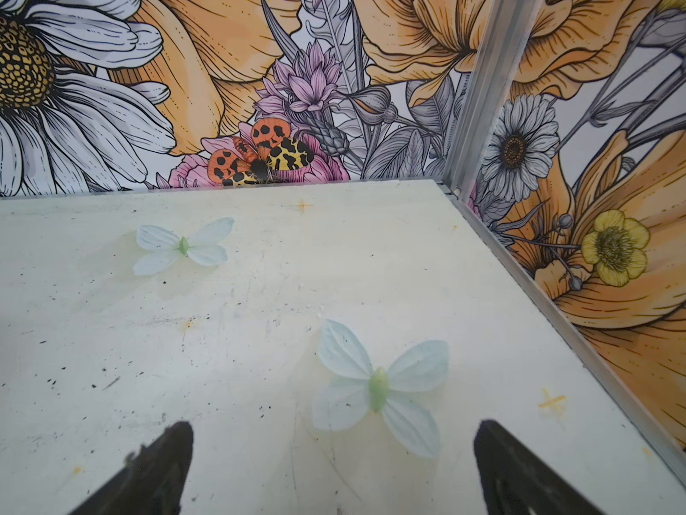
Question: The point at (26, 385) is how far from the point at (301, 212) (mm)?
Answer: 266 mm

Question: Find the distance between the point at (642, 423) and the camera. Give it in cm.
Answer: 20 cm

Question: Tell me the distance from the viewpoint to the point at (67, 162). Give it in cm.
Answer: 38 cm

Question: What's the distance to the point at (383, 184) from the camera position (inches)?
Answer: 16 in

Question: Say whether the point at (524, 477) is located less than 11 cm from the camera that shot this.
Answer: yes

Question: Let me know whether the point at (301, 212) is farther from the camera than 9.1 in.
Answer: yes

